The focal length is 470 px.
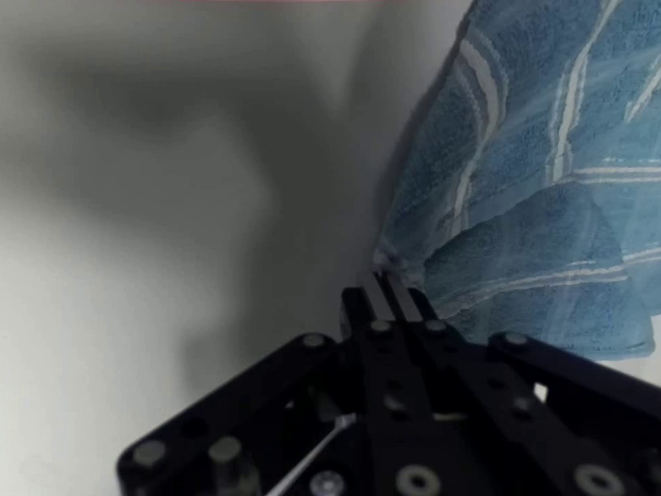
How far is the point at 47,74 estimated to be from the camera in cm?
10.8

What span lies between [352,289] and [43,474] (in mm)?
112

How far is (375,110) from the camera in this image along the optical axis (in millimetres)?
170

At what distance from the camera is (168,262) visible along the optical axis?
141mm

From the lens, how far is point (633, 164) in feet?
0.94

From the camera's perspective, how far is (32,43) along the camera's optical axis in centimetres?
10.4

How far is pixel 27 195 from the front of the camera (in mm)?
113

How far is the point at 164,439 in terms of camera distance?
0.276 ft

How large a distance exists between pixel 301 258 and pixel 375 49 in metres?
0.08

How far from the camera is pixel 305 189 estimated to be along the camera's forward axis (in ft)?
0.54

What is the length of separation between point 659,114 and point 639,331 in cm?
12.4

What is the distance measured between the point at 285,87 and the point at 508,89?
83mm

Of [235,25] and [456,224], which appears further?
[456,224]

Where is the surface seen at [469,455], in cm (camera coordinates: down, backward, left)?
(3.5, -8.2, -2.3)

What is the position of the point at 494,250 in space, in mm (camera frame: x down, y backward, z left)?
(1, -222, -74)

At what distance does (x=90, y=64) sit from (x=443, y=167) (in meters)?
0.12

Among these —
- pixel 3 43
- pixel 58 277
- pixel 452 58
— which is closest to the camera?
pixel 3 43

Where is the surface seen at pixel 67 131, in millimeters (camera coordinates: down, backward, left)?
(-30, -114, 67)

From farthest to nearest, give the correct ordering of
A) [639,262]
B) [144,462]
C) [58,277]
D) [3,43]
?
1. [639,262]
2. [58,277]
3. [3,43]
4. [144,462]

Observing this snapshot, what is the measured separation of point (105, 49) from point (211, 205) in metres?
0.05

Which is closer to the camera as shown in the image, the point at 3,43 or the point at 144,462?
the point at 144,462

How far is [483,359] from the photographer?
0.380ft

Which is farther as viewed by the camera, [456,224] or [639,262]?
[639,262]
